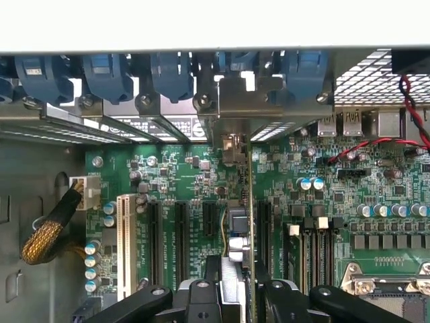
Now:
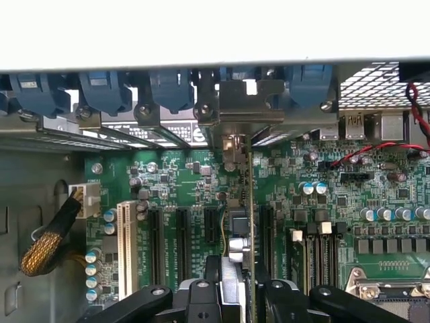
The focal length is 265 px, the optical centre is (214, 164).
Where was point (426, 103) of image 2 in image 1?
[423, 100]
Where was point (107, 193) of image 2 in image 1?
[107, 186]
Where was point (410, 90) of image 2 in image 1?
[403, 82]
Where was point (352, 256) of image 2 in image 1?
[348, 251]
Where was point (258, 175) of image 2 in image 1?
[256, 170]
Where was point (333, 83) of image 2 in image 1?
[329, 76]
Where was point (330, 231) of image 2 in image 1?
[326, 226]
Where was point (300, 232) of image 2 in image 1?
[297, 226]
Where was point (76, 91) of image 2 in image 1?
[80, 80]
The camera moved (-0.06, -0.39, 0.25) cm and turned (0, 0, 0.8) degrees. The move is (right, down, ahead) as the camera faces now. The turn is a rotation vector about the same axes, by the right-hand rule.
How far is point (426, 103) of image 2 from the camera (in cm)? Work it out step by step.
Match in image 1: (423, 100)
Lens distortion: small
With the camera's turn undone = (423, 100) rotated by (0, 0, -0.8) degrees = (422, 97)
Parallax in y = 97 − 103 = -6 px, too small to triangulate
Depth by eye ≈ 15.3 cm
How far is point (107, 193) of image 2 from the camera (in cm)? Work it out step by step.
Match in image 1: (107, 186)
Lens distortion: small
With the camera's turn undone = (107, 186) rotated by (0, 0, -0.8) degrees = (107, 187)
Parallax in y = 187 − 193 = -6 px, too small to triangulate
Depth by eye ≈ 19.8 cm
